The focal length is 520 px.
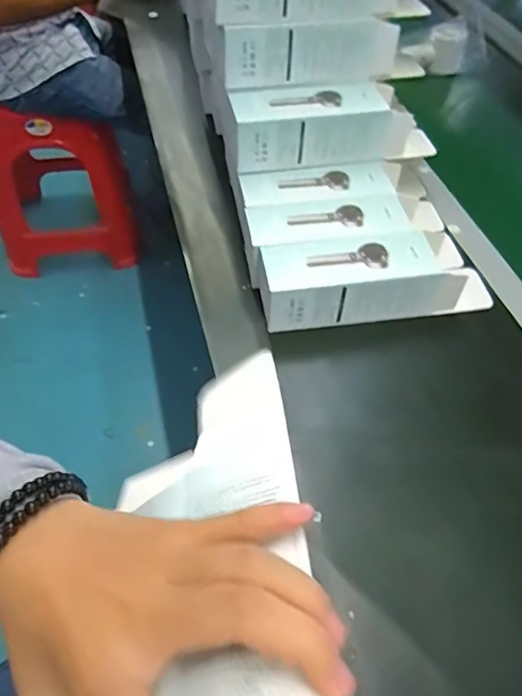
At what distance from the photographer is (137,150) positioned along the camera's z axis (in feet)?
4.562

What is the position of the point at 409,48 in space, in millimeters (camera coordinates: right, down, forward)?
(248, -499, 859)

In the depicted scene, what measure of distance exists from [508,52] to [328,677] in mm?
1001

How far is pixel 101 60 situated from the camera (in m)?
1.181

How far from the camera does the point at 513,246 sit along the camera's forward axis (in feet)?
3.487

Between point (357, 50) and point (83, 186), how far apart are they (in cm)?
145.6

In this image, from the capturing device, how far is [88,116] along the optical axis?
1.235m

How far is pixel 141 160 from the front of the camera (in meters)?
1.422

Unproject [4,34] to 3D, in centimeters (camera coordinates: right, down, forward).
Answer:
(-53.9, -65.9, 108.1)

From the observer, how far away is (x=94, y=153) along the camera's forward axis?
53.50 inches

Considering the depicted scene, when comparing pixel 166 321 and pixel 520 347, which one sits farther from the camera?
pixel 166 321

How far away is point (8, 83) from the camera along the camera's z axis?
3.726 ft

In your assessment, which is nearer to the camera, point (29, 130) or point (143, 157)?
point (29, 130)

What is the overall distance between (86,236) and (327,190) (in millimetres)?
1135

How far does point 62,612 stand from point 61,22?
132.3cm

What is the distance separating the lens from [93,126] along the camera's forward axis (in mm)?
1290

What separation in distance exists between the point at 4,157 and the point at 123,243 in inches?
15.26

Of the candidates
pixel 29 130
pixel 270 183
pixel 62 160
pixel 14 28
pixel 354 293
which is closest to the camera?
pixel 354 293

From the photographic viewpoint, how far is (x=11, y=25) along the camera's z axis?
1.071m

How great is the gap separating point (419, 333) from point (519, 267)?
2.253 feet

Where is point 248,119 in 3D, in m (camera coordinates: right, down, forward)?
(-0.013, -0.225, 0.508)

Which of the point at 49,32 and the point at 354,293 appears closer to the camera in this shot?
the point at 354,293

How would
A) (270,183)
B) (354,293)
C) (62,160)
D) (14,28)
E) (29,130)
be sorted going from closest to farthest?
(354,293)
(270,183)
(14,28)
(29,130)
(62,160)
